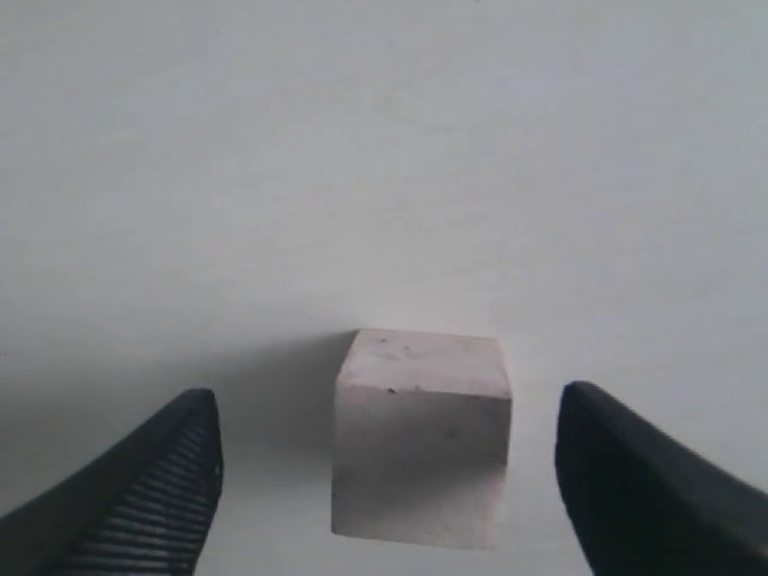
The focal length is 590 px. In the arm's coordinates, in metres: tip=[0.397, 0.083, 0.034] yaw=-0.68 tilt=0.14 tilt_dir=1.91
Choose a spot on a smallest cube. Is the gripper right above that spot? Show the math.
Smallest cube: at (420, 438)
Spot straight below the gripper: (395, 395)
Offset right in the picture ≈ 0.006 m
Offset up in the picture ≈ -0.009 m
Picture right, in the arm's axes = (cos(yaw), sin(yaw)) = (cos(-0.68), sin(-0.68)) = (0.778, -0.629)
Picture up, in the arm's axes = (-sin(yaw), cos(yaw)) = (0.629, 0.778)
Move = offset right × picture right + offset up × picture up = 0.006 × (0.778, -0.629) + (-0.009) × (0.629, 0.778) = (-0.001, -0.011) m
Target = tip + move = (0.397, 0.083) + (-0.001, -0.011) = (0.396, 0.072) m
Length of the move = √((-0.001)² + (-0.011)²) = 0.011 m
Lined up (within 0.02 m)? 0.011 < 0.02, so yes
